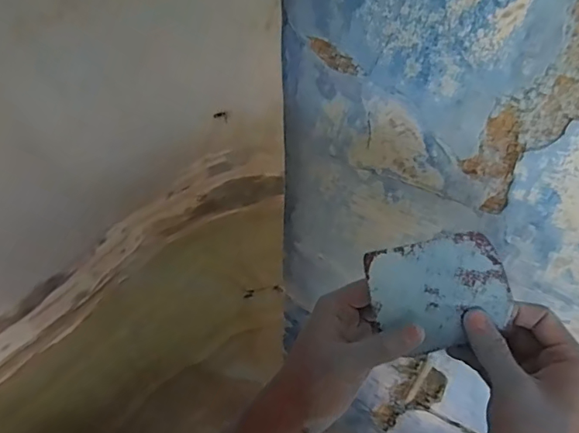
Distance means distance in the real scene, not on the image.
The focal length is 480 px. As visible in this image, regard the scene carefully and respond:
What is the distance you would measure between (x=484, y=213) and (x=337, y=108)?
0.196 m

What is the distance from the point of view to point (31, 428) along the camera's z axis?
629 mm

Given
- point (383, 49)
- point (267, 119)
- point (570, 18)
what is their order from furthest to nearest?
point (267, 119) → point (383, 49) → point (570, 18)

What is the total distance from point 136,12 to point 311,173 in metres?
0.316

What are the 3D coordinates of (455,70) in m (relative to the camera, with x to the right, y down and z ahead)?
(0.146, -0.129, 0.428)

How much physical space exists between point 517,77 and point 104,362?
2.014 ft

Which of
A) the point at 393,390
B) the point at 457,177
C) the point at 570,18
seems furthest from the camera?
the point at 393,390

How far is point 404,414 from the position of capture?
3.245 ft

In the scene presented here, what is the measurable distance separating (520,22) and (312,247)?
464 mm

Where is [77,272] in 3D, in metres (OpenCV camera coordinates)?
(-0.229, 0.060, 0.525)

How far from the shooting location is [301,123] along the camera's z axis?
603 mm

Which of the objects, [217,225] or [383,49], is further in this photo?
[217,225]

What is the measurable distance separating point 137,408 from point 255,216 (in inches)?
16.73

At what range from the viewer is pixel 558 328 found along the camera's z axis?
1.131 feet

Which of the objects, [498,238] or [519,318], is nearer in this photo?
[519,318]

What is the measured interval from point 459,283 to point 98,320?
450 mm

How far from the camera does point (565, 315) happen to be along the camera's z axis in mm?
540

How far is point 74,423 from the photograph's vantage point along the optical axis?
712mm

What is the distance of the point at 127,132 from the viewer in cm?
46.3

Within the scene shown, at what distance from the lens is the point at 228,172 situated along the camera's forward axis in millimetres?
609

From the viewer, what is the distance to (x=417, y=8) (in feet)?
1.353

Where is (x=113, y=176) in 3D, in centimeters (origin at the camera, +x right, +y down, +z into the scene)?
(-17.6, -4.0, 48.5)

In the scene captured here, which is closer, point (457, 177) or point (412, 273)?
point (412, 273)
